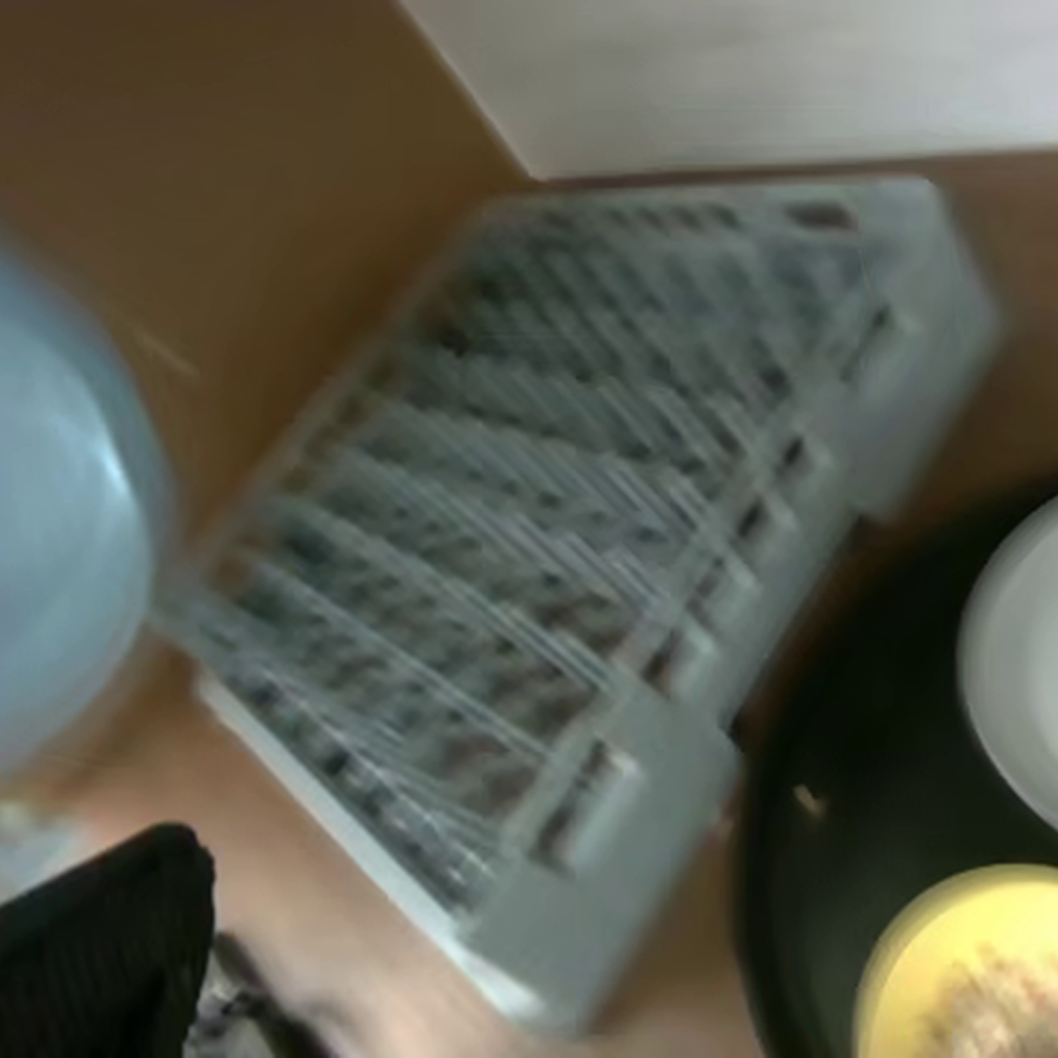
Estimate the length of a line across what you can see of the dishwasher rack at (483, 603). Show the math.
Physical span ~ 50.0 cm
Edge pixels: (350, 852), (758, 185)
Apparent span = sqrt((758 - 350)**2 + (852 - 185)**2) = 782 px
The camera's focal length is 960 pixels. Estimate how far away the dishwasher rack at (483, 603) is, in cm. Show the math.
Depth = focal length * physical span / apparent span = 960 * 50.0 / 782 = 61.4 cm
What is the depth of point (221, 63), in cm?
84.4
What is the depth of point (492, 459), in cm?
69.1
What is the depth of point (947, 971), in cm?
36.5
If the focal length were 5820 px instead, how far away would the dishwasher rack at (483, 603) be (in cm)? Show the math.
Depth = focal length * physical span / apparent span = 5820 * 50.0 / 782 = 372.1 cm
